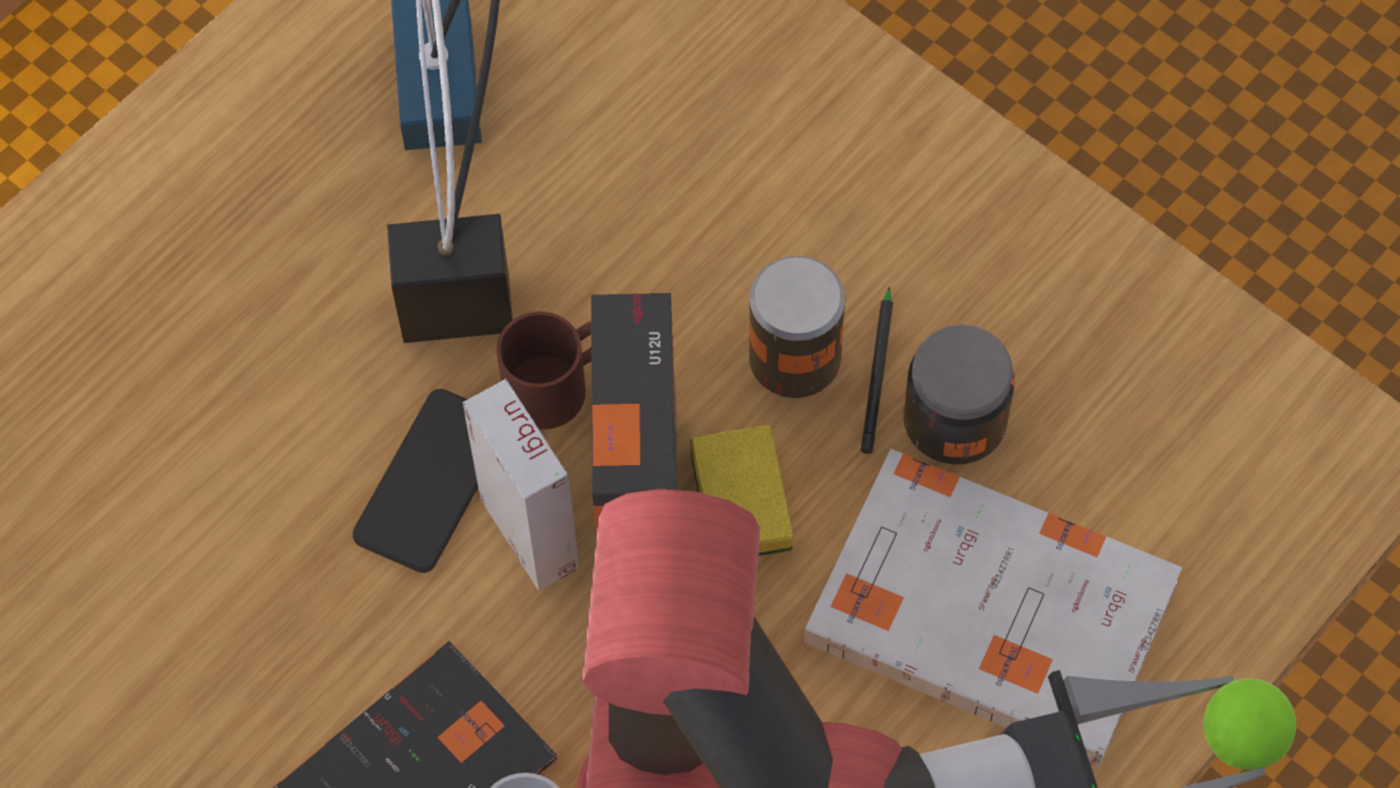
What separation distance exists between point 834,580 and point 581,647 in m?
0.20

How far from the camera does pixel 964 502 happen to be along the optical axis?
7.655ft

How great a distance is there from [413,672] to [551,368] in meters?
0.28

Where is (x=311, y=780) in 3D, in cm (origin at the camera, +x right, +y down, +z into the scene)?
(-29.1, 29.0, 225.9)

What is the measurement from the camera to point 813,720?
74.53 inches

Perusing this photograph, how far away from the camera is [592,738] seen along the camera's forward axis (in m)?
2.12

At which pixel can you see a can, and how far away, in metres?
(796,326), 2.310 metres

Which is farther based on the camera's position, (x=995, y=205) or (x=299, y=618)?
(x=995, y=205)

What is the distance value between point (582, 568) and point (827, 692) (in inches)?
8.46

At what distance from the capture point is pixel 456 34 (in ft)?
8.23

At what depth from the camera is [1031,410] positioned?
7.871 feet

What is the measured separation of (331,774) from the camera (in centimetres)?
226.1

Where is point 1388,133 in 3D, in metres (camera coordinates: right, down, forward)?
(0.812, -0.307, 3.553)

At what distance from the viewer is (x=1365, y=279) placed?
136.53 inches

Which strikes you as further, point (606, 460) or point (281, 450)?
point (281, 450)

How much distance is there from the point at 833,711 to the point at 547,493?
28.9 cm

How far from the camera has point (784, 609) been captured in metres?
2.33

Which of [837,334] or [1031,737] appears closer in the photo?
[1031,737]

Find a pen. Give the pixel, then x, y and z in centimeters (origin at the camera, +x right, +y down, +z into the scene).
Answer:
(877, 374), at (14.2, -1.6, 240.3)
